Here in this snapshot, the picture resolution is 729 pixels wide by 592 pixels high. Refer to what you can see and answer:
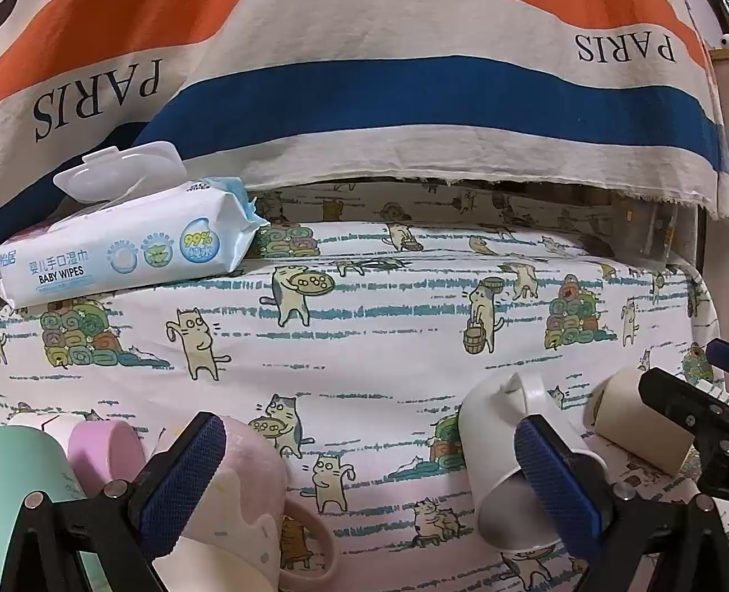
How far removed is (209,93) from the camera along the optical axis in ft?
0.701

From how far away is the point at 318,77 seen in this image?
23.9cm

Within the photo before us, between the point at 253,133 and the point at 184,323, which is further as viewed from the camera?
the point at 253,133

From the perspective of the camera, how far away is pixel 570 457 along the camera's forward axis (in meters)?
0.072

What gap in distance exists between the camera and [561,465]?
0.235 feet

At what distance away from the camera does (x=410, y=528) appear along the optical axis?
185mm

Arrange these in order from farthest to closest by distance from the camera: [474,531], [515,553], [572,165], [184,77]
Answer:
[572,165] → [184,77] → [474,531] → [515,553]

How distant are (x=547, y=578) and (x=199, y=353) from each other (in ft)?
0.862

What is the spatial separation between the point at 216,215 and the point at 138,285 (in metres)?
0.071

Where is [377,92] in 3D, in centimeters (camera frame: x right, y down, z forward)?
(1.1, -17.0, 25.2)

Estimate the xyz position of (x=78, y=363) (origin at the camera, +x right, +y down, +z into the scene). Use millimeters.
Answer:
(-212, 46, 186)

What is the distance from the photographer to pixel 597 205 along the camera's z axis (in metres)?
0.443

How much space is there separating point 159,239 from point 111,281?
45 millimetres

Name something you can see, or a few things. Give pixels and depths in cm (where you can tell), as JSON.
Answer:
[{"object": "cream cup", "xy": [633, 423], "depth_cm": 21.8}, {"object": "small pink cup", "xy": [100, 452], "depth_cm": 15.5}, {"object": "mint cup", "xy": [5, 479]}, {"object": "white mug", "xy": [504, 446], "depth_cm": 16.6}, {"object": "pink-and-cream mug", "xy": [235, 525], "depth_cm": 11.2}]

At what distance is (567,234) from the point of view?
1.264ft

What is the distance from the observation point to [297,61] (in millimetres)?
225

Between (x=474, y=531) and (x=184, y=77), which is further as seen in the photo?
(x=184, y=77)

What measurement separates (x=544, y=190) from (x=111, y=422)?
1.833 ft
